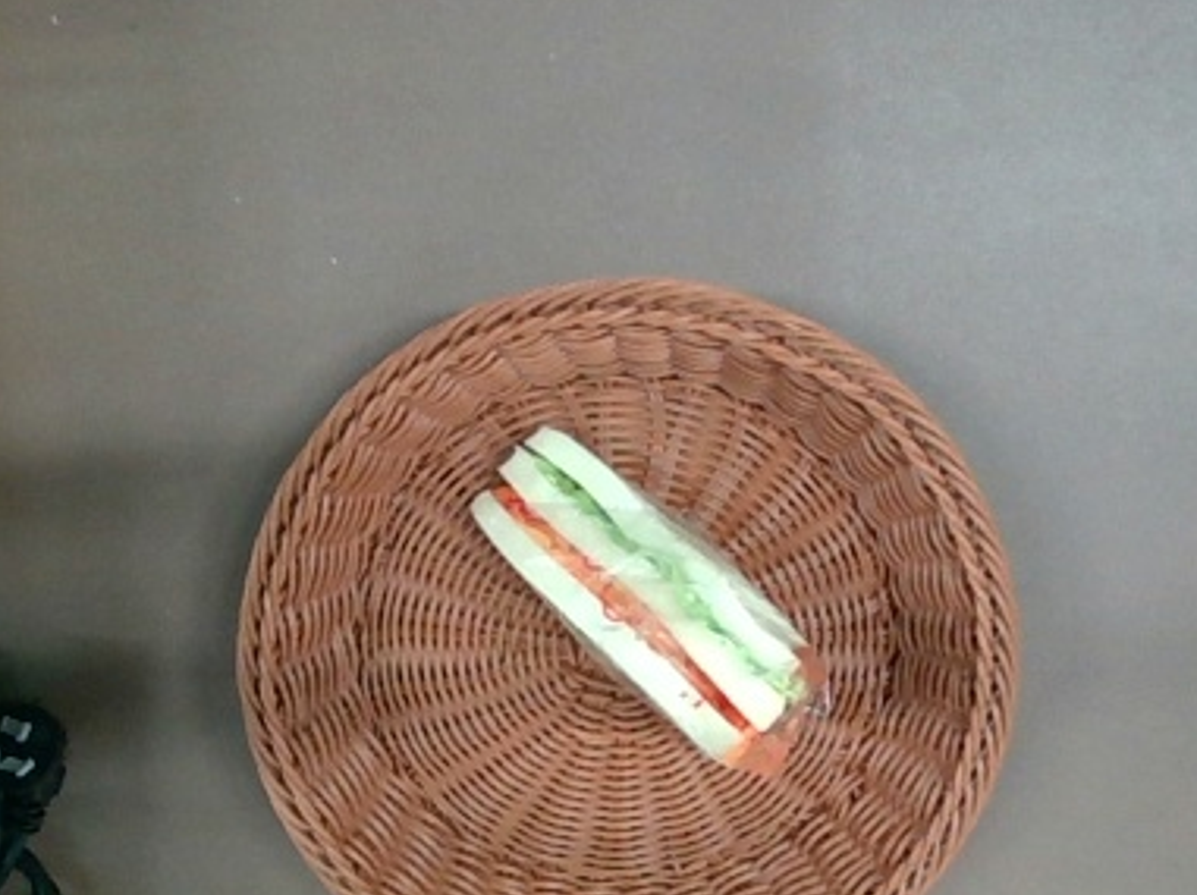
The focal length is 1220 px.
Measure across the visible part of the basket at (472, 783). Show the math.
Real size ~ 29.2 cm
Edge pixels: (240, 650), (1016, 650)
Size in the image = 1016 - 240 = 776 px
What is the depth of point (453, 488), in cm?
48.6
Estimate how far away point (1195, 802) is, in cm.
52.5
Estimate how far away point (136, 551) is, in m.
0.512
